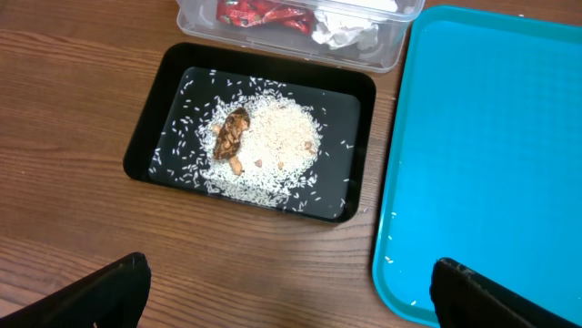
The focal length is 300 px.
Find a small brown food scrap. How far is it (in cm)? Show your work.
Pixel: (237, 122)
Endpoints: (220, 159), (243, 108)
Size in pixels = √((243 − 220)² + (159 − 108)²) = 56 px
Real size ≈ 7.1 cm
Distance from the camera = focal length × real size ÷ size in pixels = 300 × 7.1 ÷ 56 = 38.0 cm
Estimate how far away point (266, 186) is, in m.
0.36
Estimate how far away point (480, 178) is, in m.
0.35
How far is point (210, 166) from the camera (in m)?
0.37
